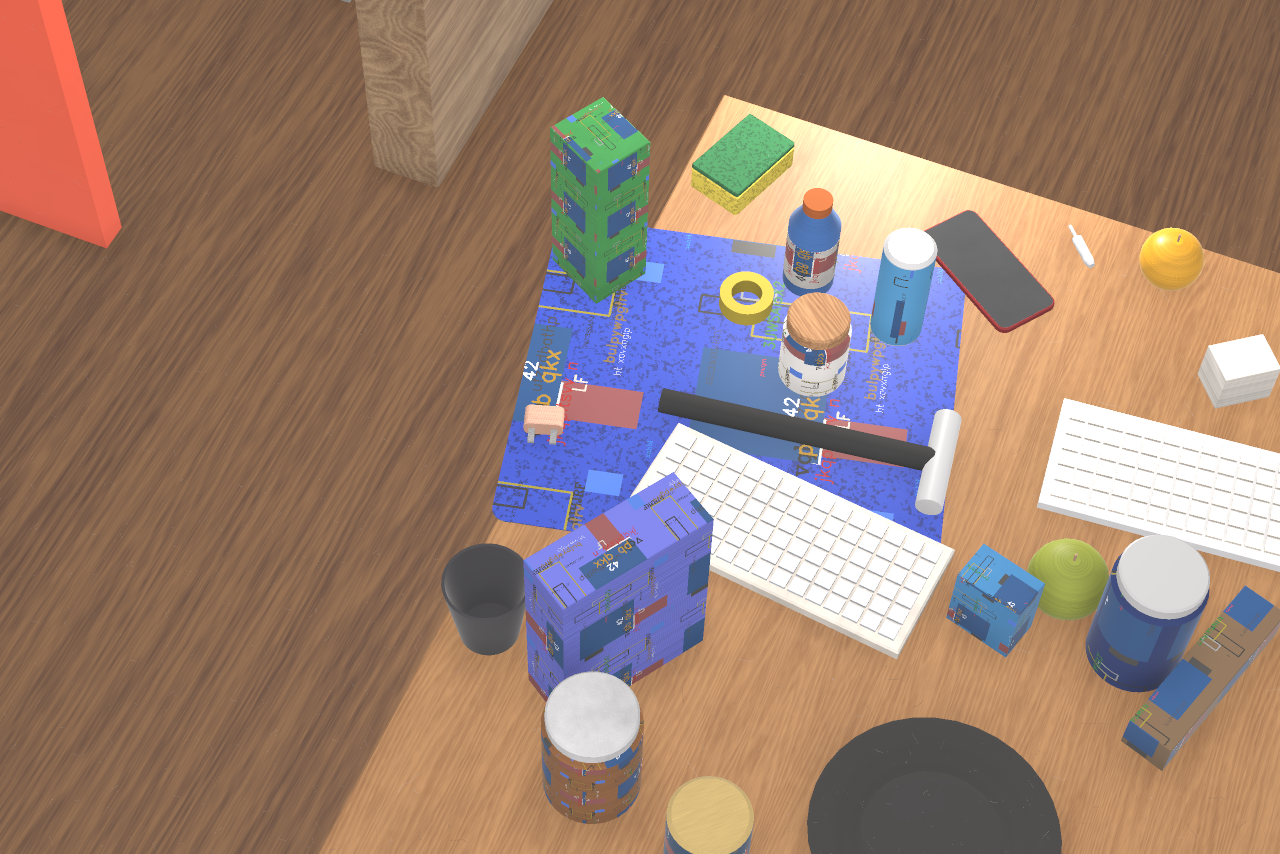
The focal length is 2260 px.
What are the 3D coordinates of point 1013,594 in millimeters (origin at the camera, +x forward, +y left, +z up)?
(2059, -341, -153)

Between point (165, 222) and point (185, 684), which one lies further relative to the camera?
point (165, 222)

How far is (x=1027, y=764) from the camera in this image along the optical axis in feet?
6.675

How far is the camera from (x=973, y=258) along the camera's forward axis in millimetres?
2373

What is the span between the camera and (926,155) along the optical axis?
3.595 m

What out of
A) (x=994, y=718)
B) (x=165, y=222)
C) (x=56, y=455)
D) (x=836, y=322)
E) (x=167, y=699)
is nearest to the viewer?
(x=994, y=718)

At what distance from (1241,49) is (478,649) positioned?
2171 mm

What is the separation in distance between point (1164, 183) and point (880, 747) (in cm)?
177.8

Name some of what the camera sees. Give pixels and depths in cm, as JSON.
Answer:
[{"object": "sponge", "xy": [742, 164], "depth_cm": 240.2}]

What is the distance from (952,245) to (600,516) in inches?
24.95

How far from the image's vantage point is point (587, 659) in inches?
78.28

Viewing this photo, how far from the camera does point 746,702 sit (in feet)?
6.832

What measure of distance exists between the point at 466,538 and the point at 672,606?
3.902 ft

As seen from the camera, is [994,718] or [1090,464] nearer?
[994,718]

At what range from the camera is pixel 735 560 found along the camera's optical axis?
215.0 centimetres

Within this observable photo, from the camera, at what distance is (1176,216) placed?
3.534m

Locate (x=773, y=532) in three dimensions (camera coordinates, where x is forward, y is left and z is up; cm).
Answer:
(216.9, -12.8, -10.1)

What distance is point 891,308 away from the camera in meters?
2.263
